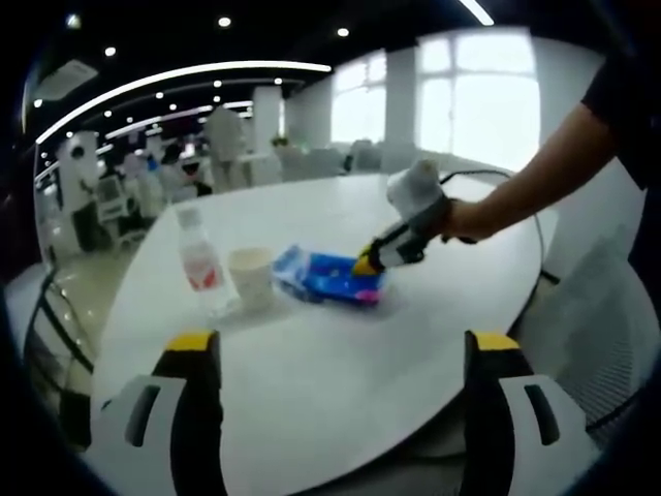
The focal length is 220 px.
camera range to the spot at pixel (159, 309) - 28.8 cm
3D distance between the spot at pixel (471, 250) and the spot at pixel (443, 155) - 249.8 cm
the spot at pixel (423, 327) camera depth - 29.5 cm
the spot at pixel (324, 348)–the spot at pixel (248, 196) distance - 85.7 cm
